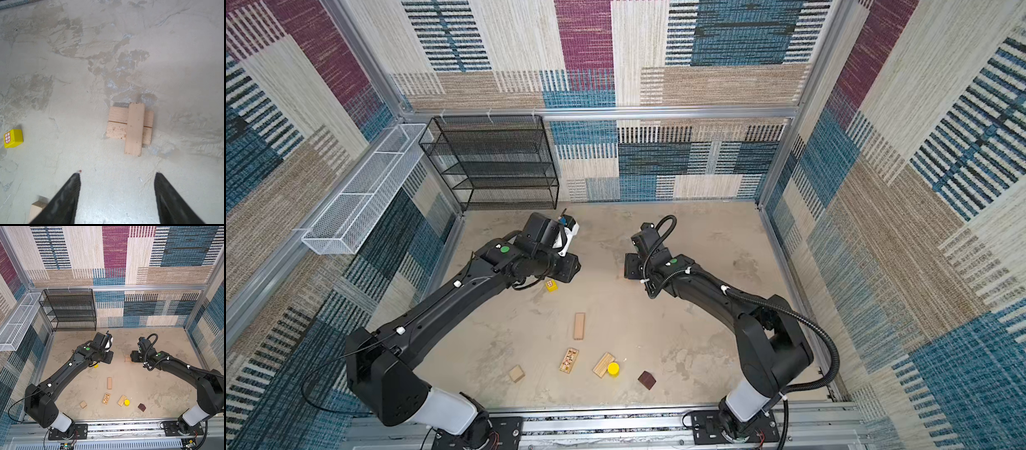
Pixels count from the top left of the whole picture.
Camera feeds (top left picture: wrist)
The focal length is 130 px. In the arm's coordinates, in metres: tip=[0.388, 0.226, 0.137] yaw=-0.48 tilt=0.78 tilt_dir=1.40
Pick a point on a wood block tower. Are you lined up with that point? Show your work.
Wood block tower: at (131, 128)
Going straight down, the gripper lands at: (137, 163)
Offset right in the image ≈ -0.004 m
Offset up in the image ≈ 0.050 m
Image right, in the arm's axes = (cos(yaw), sin(yaw)) = (cos(-0.48), sin(-0.48)) = (0.887, -0.462)
Image up, in the arm's axes = (-sin(yaw), cos(yaw)) = (0.462, 0.887)
Move = offset right · image right + offset up · image up = -0.004 · (0.887, -0.462) + 0.050 · (0.462, 0.887) = (0.020, 0.046) m
New position = tip + move = (0.388, 0.226) + (0.020, 0.046) = (0.408, 0.272) m
Length of the move = √(0.020² + 0.046²) = 0.050 m
Lined up (within 0.02 m)? 0.050 ≥ 0.02, so no
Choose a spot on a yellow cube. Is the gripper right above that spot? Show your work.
Yellow cube: at (13, 137)
Going straight down, the gripper lands at: (137, 163)
Offset right in the image ≈ -0.251 m
Offset up in the image ≈ 0.042 m
Image right, in the arm's axes = (cos(yaw), sin(yaw)) = (cos(-0.48), sin(-0.48)) = (0.887, -0.462)
Image up, in the arm's axes = (-sin(yaw), cos(yaw)) = (0.462, 0.887)
Move = offset right · image right + offset up · image up = -0.251 · (0.887, -0.462) + 0.042 · (0.462, 0.887) = (-0.203, 0.153) m
New position = tip + move = (0.388, 0.226) + (-0.203, 0.153) = (0.185, 0.379) m
Length of the move = √((-0.203)² + 0.153²) = 0.254 m
Lined up (within 0.02 m)? 0.254 ≥ 0.02, so no
